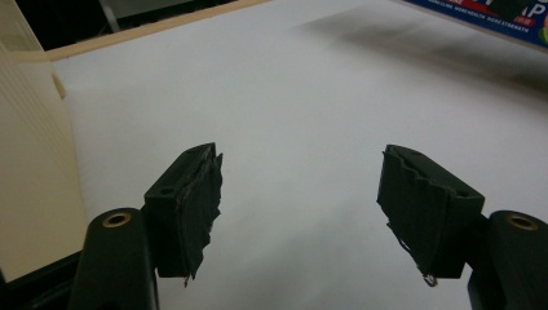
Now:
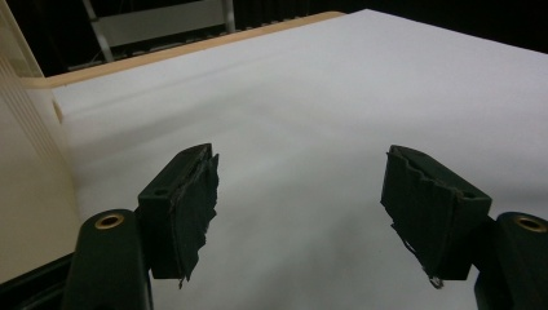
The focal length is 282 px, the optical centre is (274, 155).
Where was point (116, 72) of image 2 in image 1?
[119, 44]
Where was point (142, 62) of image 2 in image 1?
[146, 33]
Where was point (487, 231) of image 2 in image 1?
on the gripper
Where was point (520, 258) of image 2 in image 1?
on the gripper
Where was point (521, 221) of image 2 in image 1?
on the gripper
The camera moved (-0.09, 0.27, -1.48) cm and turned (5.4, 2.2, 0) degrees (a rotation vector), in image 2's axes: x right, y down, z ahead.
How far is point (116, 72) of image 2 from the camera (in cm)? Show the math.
In image 1: (119, 44)
Lens distortion: small
Corrected for the turn = (119, 44) rotated by (-5.4, -2.2, 0) degrees = (110, 72)
Disparity in x = 110 − 116 = -6 px, too small to triangulate
Estimated depth ≈ 39.3 cm
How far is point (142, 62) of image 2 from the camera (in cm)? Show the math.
In image 1: (146, 33)
Lens distortion: small
Corrected for the turn = (146, 33) rotated by (-5.4, -2.2, 0) degrees = (138, 62)
Disparity in x = 138 − 142 = -4 px, too small to triangulate
Estimated depth ≈ 42.2 cm
